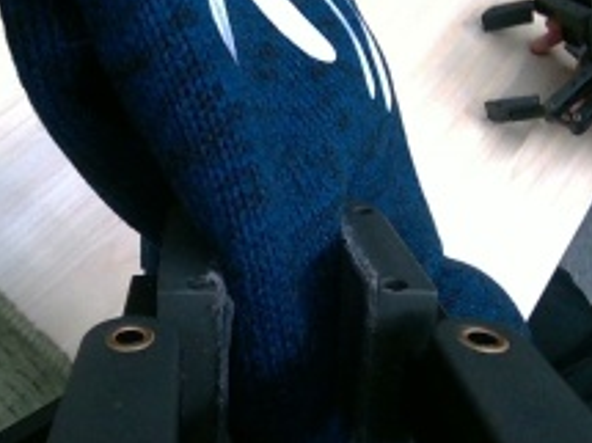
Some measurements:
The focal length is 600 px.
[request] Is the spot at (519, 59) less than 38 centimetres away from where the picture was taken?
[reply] no
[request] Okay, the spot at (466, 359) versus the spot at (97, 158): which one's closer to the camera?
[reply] Between the spot at (466, 359) and the spot at (97, 158), the one more in the foreground is the spot at (466, 359).
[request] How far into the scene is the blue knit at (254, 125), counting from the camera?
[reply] Measured from the camera, the blue knit at (254, 125) is 9.2 centimetres away.
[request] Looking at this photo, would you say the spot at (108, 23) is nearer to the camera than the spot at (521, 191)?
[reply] yes
